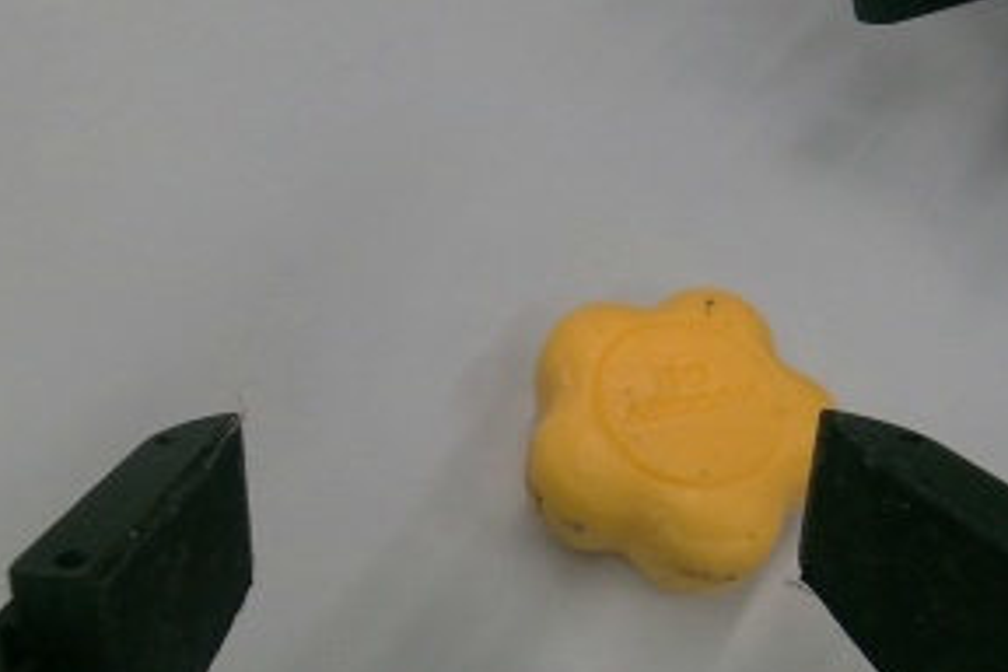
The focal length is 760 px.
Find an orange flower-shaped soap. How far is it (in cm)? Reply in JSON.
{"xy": [673, 446], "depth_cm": 14.4}
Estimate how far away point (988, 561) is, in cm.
6.9
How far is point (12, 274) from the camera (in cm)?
21.0
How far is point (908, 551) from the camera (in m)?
0.079
